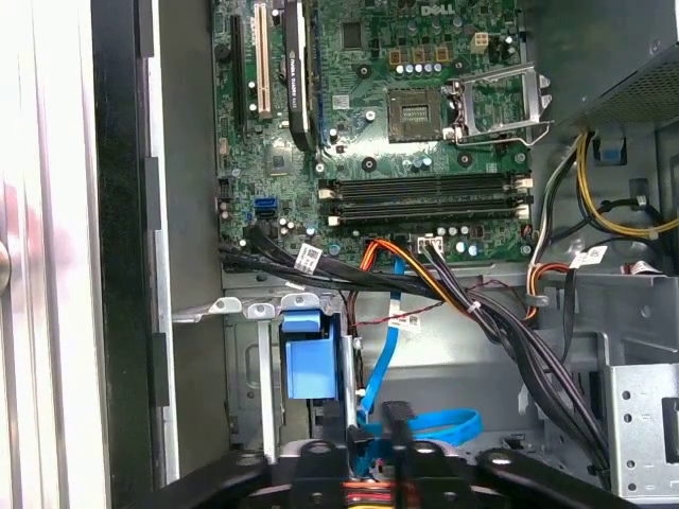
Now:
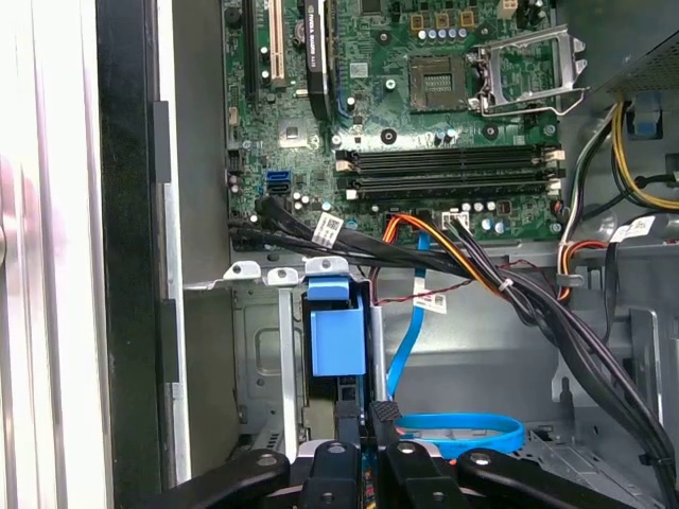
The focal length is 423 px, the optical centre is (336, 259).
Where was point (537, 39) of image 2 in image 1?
[506, 75]
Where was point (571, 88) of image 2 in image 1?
[537, 121]
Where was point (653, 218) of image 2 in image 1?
[605, 248]
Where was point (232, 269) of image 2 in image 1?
[217, 304]
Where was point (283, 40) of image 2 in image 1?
[270, 74]
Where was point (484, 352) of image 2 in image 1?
[460, 366]
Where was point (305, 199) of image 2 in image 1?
[290, 225]
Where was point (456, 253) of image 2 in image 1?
[428, 278]
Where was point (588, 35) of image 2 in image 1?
[554, 71]
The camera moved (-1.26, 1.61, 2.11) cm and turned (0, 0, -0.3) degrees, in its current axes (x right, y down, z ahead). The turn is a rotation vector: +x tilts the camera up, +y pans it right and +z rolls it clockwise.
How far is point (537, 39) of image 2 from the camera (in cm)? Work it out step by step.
In image 1: (506, 75)
Lens distortion: small
Without the rotation = (506, 75) rotated by (0, 0, 0.3) degrees = (507, 76)
Disparity in y = 76 - 39 = 37 px
Pixels from centre = 76 - 259 = -183 px
Depth = (focal length * move down - pixels from centre * move ahead) / disparity = (423 * 1.61 - (-183) * 2.11) / 37 = (681.03 - (-386.13)) / 37 = 1067.16 / 37 = 28.8 cm
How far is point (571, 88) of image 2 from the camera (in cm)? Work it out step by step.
In image 1: (537, 121)
Lens distortion: small
Without the rotation = (537, 121) rotated by (0, 0, 0.3) degrees = (538, 122)
Disparity in y = 122 - 88 = 34 px
Pixels from centre = 122 - 259 = -137 px
Depth = (focal length * move down - pixels from centre * move ahead) / disparity = (423 * 1.61 - (-137) * 2.11) / 34 = (681.03 - (-289.07)) / 34 = 970.1 / 34 = 28.5 cm
